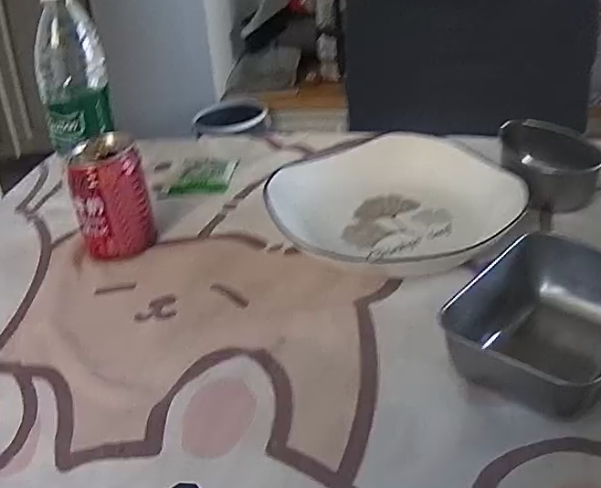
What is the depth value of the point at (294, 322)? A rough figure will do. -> 0.47 meters
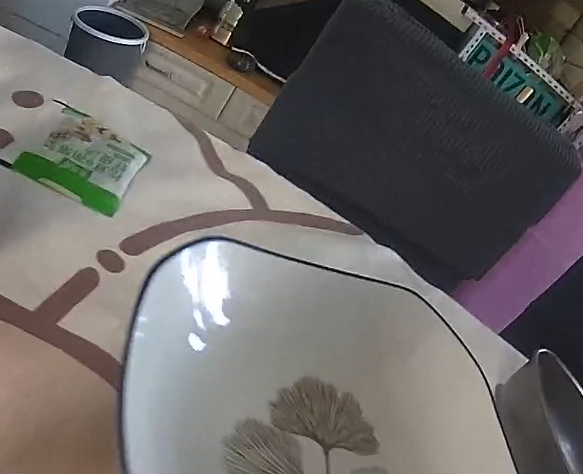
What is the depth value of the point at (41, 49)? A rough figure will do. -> 0.38 meters
